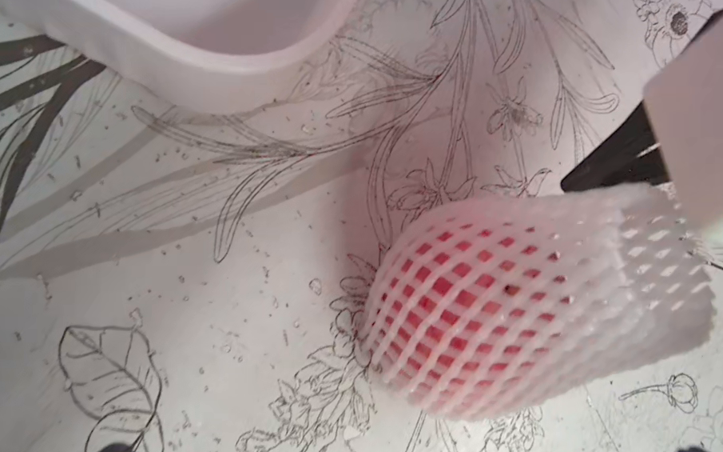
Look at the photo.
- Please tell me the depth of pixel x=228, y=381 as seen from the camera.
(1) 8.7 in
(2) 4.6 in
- (1) 8.7 in
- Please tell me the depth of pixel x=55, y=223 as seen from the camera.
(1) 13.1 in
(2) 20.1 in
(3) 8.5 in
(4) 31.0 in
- (3) 8.5 in
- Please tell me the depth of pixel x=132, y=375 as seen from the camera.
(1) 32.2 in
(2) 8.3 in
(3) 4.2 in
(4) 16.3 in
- (2) 8.3 in
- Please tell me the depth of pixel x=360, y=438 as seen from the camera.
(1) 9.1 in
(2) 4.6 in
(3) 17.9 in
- (1) 9.1 in
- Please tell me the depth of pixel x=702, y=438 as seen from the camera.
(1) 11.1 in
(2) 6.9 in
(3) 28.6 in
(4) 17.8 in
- (1) 11.1 in
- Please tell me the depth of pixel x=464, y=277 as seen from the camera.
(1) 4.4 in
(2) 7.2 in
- (2) 7.2 in
